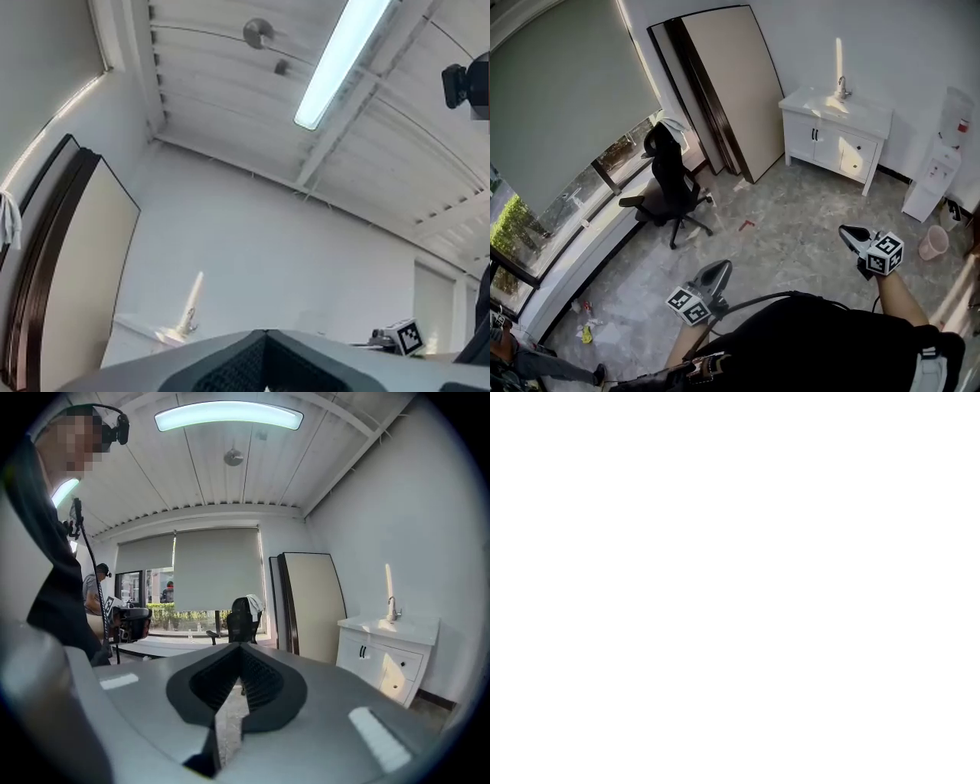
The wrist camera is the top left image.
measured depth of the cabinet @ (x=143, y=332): 3.9 feet.
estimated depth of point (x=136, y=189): 7.6 feet.
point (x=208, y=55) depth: 5.7 feet.
